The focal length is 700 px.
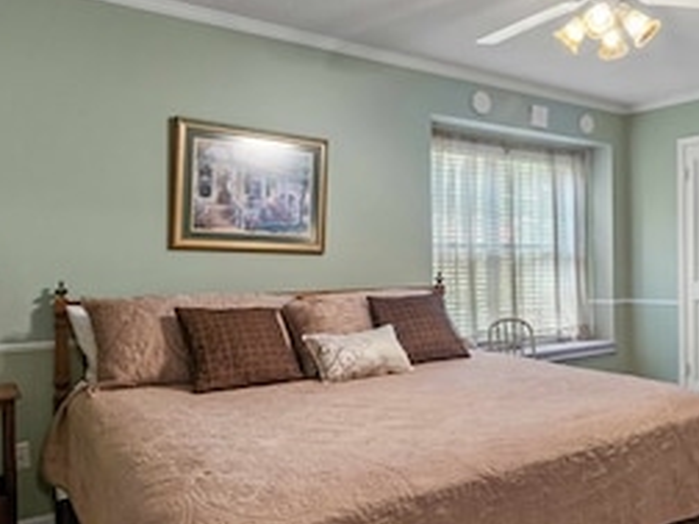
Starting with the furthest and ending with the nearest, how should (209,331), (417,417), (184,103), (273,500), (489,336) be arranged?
(489,336), (184,103), (209,331), (417,417), (273,500)

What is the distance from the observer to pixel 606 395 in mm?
2556

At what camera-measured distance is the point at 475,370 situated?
3.29 meters

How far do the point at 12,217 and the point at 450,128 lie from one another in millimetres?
2691

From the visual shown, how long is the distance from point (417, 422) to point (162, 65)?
2381mm

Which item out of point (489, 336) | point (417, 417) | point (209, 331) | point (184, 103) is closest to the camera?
point (417, 417)

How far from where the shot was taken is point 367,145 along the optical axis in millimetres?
4339

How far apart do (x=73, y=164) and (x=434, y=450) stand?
2.40 meters

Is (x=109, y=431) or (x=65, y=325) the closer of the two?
(x=109, y=431)

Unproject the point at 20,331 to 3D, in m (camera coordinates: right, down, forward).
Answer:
(-1.39, 0.29, 3.52)

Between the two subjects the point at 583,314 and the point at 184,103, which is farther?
the point at 583,314

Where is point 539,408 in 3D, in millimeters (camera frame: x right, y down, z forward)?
(692, 522, 2434)

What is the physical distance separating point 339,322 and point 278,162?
1.02m

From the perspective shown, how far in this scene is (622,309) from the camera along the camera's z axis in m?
5.52

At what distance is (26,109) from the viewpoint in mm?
3533

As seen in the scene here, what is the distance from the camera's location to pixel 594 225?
18.2ft

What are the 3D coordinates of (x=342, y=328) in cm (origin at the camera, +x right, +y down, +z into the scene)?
(1, 33, 361)

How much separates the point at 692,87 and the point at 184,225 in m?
3.68

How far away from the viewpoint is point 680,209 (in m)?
5.06

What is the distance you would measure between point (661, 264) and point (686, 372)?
34.5 inches

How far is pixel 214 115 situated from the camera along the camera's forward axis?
3906 mm

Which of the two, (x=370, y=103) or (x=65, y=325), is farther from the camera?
(x=370, y=103)

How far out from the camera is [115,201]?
3704 mm
